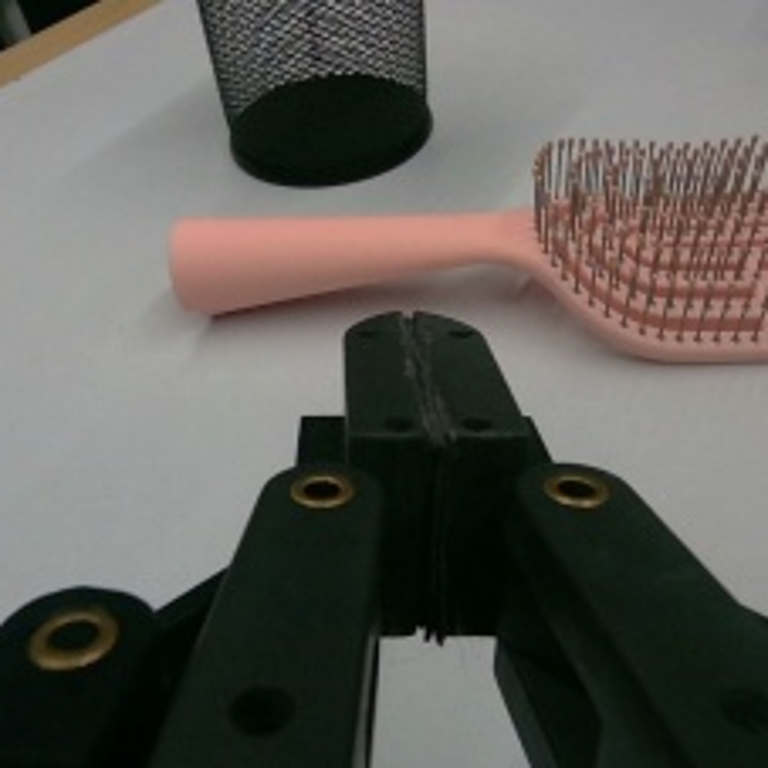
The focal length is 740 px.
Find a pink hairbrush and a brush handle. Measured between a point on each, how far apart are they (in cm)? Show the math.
Pink hairbrush: pixel (762, 245), depth: about 21.3 cm
Brush handle: pixel (245, 262), depth: about 21.6 cm
Difference in the image plane: about 15.1 cm
Depth difference = 21.6 - 21.3 = 0.3 cm
Total distance = sqrt(difference in the image plane^2 + depth difference^2) = sqrt(15.1^2 + 0.3^2) = 15.1 cm
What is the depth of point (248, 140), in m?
0.282
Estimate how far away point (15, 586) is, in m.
0.175
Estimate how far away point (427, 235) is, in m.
0.213
